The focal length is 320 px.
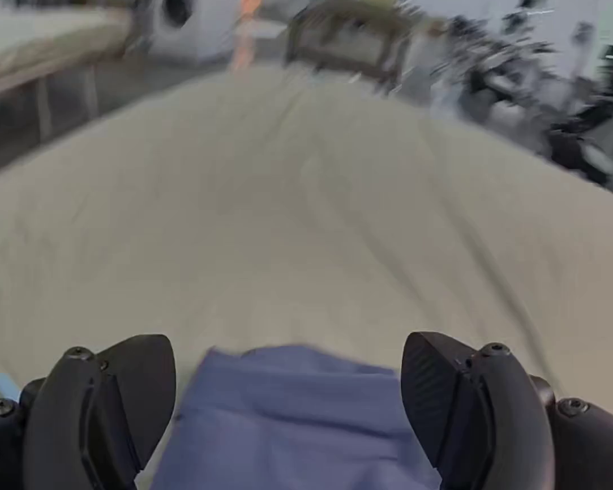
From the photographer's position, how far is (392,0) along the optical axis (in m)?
5.717

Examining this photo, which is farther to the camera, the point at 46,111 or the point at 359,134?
the point at 46,111

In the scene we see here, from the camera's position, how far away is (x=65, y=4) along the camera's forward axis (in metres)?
4.321

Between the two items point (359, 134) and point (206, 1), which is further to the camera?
point (206, 1)

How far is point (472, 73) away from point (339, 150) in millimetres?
3895

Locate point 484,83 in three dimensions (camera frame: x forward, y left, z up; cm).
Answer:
(323.6, -225.5, 190.1)

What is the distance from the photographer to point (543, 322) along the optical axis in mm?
391

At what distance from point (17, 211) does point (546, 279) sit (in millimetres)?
866

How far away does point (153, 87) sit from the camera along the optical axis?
1.902 m

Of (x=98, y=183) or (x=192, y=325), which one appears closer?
(x=192, y=325)

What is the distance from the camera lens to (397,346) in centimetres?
34.3

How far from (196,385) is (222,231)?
21.4 cm

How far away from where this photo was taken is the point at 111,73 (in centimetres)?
204.2

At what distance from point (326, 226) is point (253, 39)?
1.870m

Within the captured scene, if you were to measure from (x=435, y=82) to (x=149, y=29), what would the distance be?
3494 millimetres

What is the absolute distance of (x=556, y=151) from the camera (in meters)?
2.122

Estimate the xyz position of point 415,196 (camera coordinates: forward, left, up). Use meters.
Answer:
(0.563, -0.200, 0.085)

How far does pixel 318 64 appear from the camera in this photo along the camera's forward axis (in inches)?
58.56

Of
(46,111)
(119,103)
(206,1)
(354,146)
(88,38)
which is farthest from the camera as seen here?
(206,1)

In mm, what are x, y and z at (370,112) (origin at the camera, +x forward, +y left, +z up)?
(839, -185, 367)

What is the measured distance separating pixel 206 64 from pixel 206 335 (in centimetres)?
281.0

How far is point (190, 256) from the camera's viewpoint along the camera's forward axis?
0.382m

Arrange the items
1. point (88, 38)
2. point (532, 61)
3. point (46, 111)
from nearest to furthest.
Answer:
point (88, 38)
point (46, 111)
point (532, 61)
